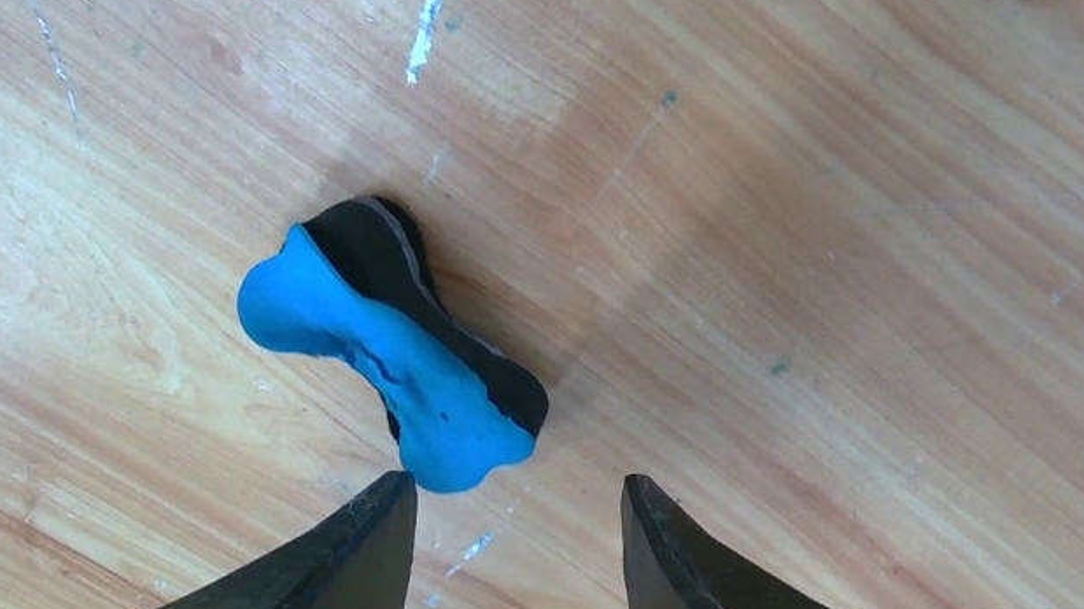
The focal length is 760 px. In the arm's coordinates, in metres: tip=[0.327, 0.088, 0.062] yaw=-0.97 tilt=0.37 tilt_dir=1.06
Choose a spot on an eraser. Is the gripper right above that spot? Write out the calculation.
Eraser: pixel (393, 350)
Spot straight below the gripper: (547, 403)
Offset right in the image ≈ -0.031 m
Offset up in the image ≈ 0.018 m
Image right, in the arm's axes = (cos(yaw), sin(yaw)) = (cos(-0.97), sin(-0.97)) = (0.565, -0.825)
Image up, in the arm's axes = (-sin(yaw), cos(yaw)) = (0.825, 0.565)
Move = offset right × image right + offset up × image up = -0.031 × (0.565, -0.825) + 0.018 × (0.825, 0.565) = (-0.003, 0.036) m
Target = tip + move = (0.327, 0.088) + (-0.003, 0.036) = (0.324, 0.124) m
Length of the move = √((-0.003)² + 0.036²) = 0.036 m
Lined up (within 0.02 m)? 0.036 ≥ 0.02, so no
